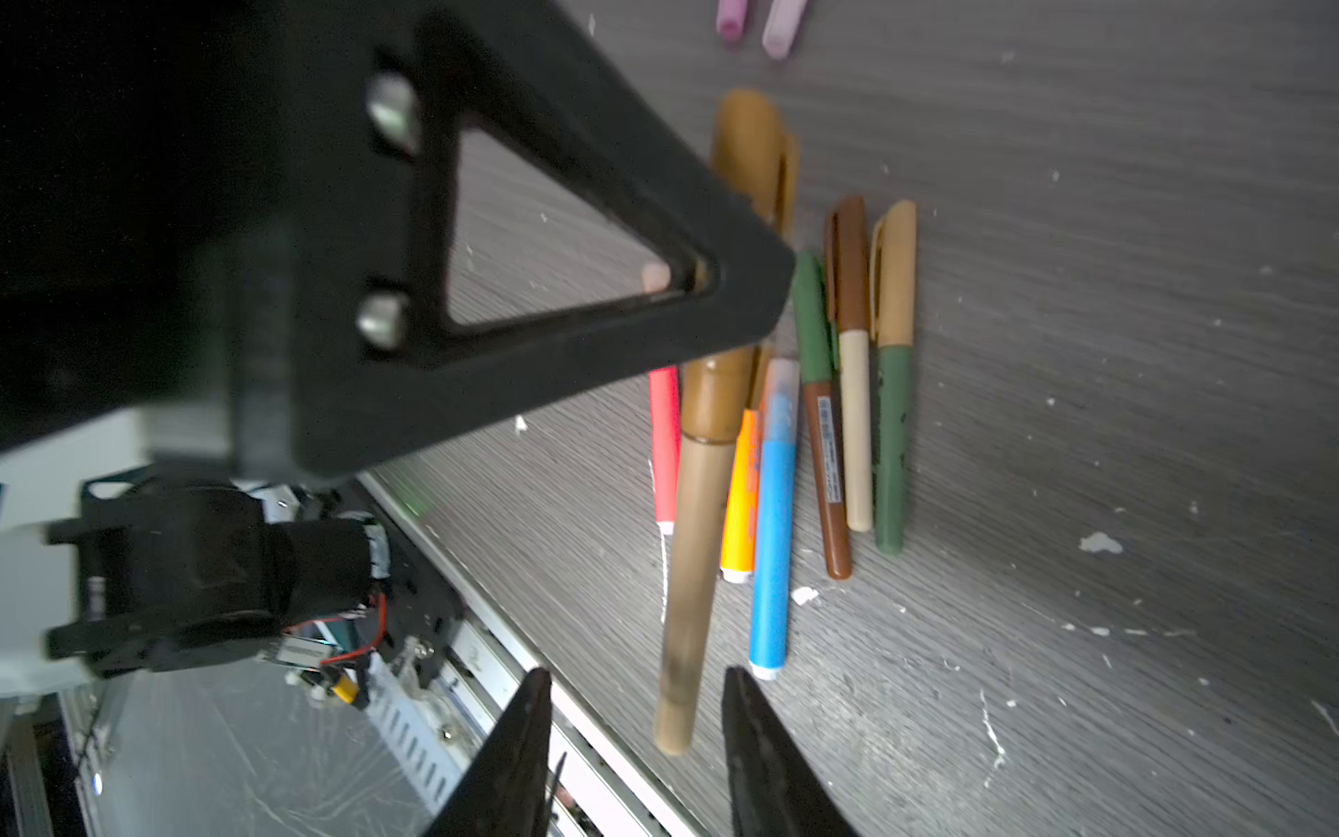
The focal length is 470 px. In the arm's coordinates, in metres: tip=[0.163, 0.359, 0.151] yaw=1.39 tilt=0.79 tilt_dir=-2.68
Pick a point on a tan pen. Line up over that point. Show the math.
Tan pen: at (755, 152)
Spot straight below the gripper: (672, 665)
Offset right in the image ≈ 0.031 m
Offset up in the image ≈ 0.094 m
Image right, in the arm's axes = (cos(yaw), sin(yaw)) = (cos(1.39), sin(1.39)) = (0.180, 0.984)
Image up, in the arm's axes = (-sin(yaw), cos(yaw)) = (-0.984, 0.180)
Move = offset right · image right + offset up · image up = 0.031 · (0.180, 0.984) + 0.094 · (-0.984, 0.180) = (-0.087, 0.047) m
Target = tip + move = (0.163, 0.359) + (-0.087, 0.047) = (0.076, 0.406) m
Distance to move = √((-0.087)² + 0.047²) = 0.099 m
Lined up before the move (within 0.02 m)? 0.099 ≥ 0.02, so no
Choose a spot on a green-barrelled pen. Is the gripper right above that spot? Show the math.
Green-barrelled pen: at (895, 231)
Spot straight below the gripper: (672, 665)
Offset right in the image ≈ 0.051 m
Offset up in the image ≈ 0.137 m
Image right, in the arm's axes = (cos(yaw), sin(yaw)) = (cos(1.39), sin(1.39)) = (0.180, 0.984)
Image up, in the arm's axes = (-sin(yaw), cos(yaw)) = (-0.984, 0.180)
Move = offset right · image right + offset up · image up = 0.051 · (0.180, 0.984) + 0.137 · (-0.984, 0.180) = (-0.126, 0.075) m
Target = tip + move = (0.163, 0.359) + (-0.126, 0.075) = (0.037, 0.434) m
Distance to move = √((-0.126)² + 0.075²) = 0.147 m
Lined up (within 0.02 m)? 0.147 ≥ 0.02, so no
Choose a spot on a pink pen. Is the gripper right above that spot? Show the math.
Pink pen: at (774, 33)
Spot straight below the gripper: (672, 665)
Offset right in the image ≈ 0.005 m
Offset up in the image ≈ 0.249 m
Image right, in the arm's axes = (cos(yaw), sin(yaw)) = (cos(1.39), sin(1.39)) = (0.180, 0.984)
Image up, in the arm's axes = (-sin(yaw), cos(yaw)) = (-0.984, 0.180)
Move = offset right · image right + offset up · image up = 0.005 · (0.180, 0.984) + 0.249 · (-0.984, 0.180) = (-0.244, 0.050) m
Target = tip + move = (0.163, 0.359) + (-0.244, 0.050) = (-0.081, 0.409) m
Distance to move = √((-0.244)² + 0.050²) = 0.249 m
Lined up (within 0.02 m)? 0.249 ≥ 0.02, so no
